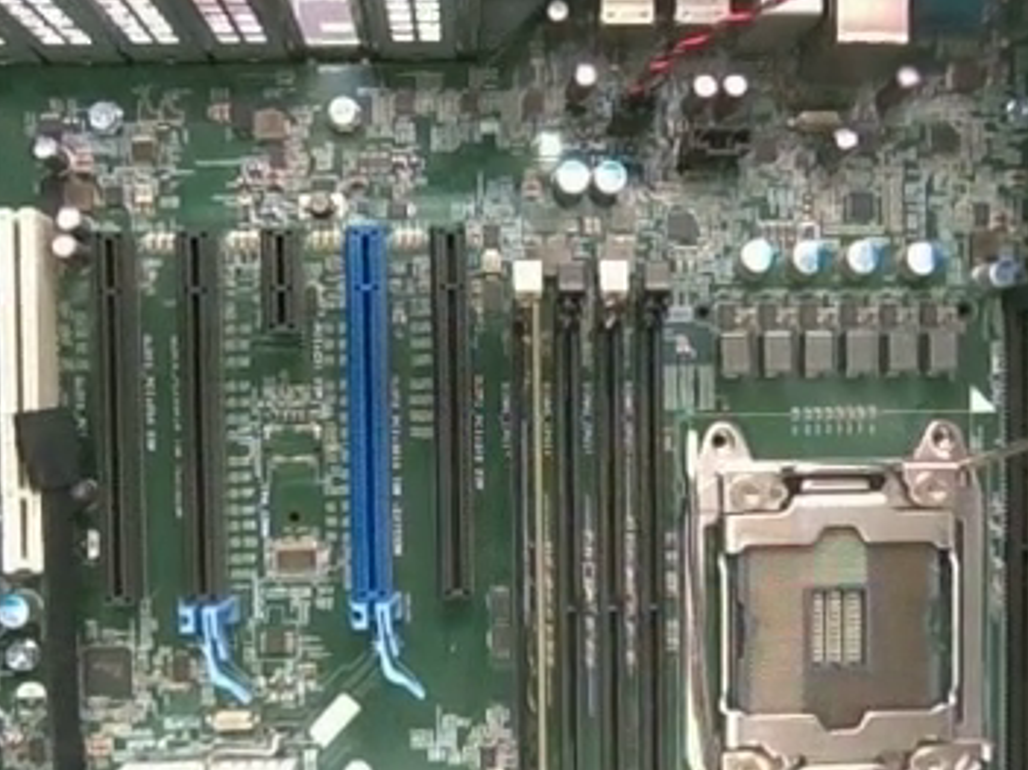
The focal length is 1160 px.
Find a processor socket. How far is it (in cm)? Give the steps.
Location: (833, 607)
Opposite edges: (685, 627), (981, 620)
Size in the image = √((981 - 685)² + (627 - 620)²) = 296 px
True size ≈ 7.7 cm
Depth = focal length × true size / size in the image = 1160 × 7.7 / 296 = 30.2 cm
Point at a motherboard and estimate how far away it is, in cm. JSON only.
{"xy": [552, 405], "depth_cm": 28.8}
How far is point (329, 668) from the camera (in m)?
0.29
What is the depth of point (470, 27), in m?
0.27
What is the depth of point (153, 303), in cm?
28.6
